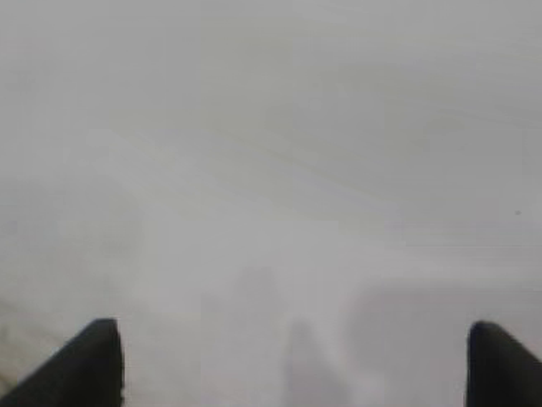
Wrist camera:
depth at the surface at 187,353 ... 25.4 centimetres
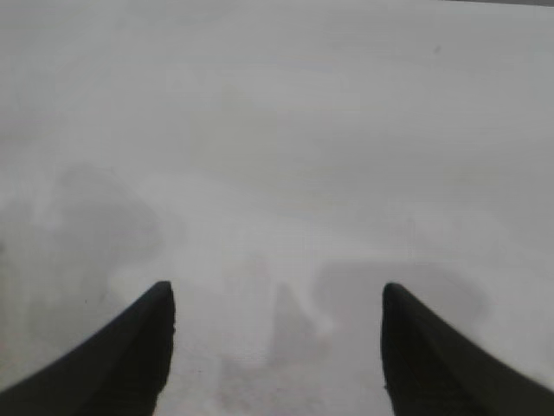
depth at the surface at 369,308 ... 23.2 centimetres
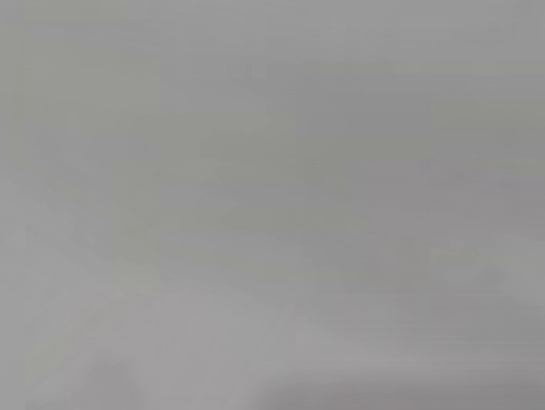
depth at the surface at 385,309 ... 24.7 centimetres
